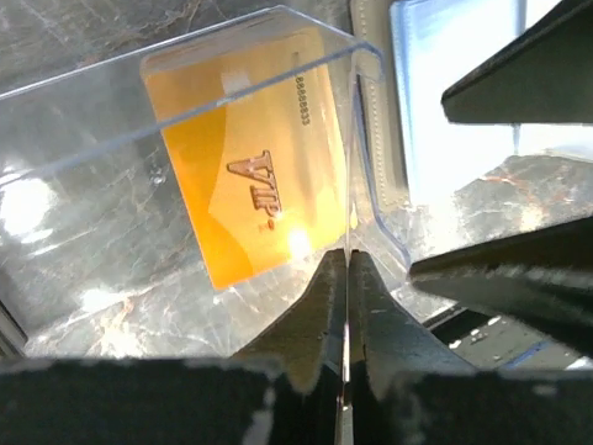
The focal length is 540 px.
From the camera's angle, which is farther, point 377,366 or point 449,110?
point 449,110

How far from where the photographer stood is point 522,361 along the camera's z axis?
1.295 feet

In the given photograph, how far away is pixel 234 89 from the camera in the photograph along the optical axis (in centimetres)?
16.6

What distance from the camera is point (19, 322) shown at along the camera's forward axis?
217 millimetres

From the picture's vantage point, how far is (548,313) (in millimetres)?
130

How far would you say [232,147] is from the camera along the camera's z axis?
0.592 feet

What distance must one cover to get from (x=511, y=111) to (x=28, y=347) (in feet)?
0.67

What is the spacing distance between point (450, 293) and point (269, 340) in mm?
74

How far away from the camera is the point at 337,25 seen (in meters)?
0.20

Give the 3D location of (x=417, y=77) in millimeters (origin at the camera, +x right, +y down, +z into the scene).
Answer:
(49, -58, 208)

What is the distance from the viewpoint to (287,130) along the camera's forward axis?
0.19 metres

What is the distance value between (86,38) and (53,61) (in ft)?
0.04

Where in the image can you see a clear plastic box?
[70,144]

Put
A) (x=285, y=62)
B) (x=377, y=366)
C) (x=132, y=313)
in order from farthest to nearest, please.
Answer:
(x=132, y=313) > (x=285, y=62) > (x=377, y=366)

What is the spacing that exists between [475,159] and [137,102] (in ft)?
0.50

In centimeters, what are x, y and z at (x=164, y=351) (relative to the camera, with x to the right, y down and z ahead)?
(-5.9, 5.9, 25.4)

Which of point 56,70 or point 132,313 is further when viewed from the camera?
point 132,313

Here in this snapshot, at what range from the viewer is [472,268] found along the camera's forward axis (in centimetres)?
12.9
